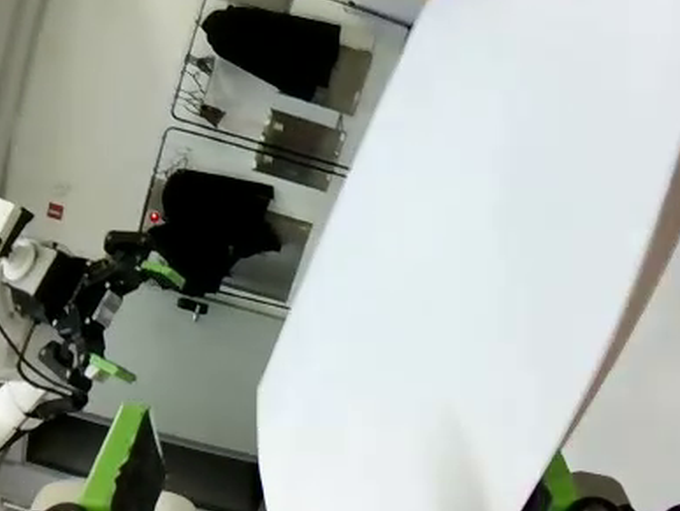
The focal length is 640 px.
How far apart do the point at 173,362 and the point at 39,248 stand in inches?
142.15

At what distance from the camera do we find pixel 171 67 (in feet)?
10.903

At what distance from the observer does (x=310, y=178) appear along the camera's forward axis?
11.752ft

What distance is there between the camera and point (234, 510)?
3871mm

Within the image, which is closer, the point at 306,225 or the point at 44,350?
the point at 44,350

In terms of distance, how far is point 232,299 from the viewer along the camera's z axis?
386.7cm

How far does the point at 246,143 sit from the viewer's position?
3492 mm

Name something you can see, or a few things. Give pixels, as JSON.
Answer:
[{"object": "held sheet", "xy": [531, 185]}]

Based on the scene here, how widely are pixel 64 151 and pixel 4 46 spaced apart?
0.732 m

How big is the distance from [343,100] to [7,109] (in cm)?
187.8

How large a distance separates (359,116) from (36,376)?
9.789 ft

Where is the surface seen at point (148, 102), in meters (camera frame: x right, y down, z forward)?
(-1.061, -0.844, 3.374)

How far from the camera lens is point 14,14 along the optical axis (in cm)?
286.3

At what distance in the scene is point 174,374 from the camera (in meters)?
4.043

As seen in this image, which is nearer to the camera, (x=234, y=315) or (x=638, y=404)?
(x=638, y=404)

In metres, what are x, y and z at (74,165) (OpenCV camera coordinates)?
(-1.525, -0.507, 3.445)

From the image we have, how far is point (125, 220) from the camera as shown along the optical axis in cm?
358.0
